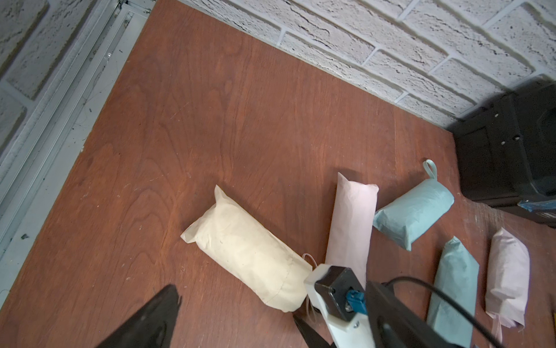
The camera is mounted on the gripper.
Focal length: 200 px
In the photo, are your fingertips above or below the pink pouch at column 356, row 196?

below

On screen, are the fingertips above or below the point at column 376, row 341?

above

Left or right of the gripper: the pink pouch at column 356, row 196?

right

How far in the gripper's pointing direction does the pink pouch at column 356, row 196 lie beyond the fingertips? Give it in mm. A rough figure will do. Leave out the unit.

199

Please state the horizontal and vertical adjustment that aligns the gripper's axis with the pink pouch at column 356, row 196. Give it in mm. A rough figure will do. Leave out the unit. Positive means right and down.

129, 73

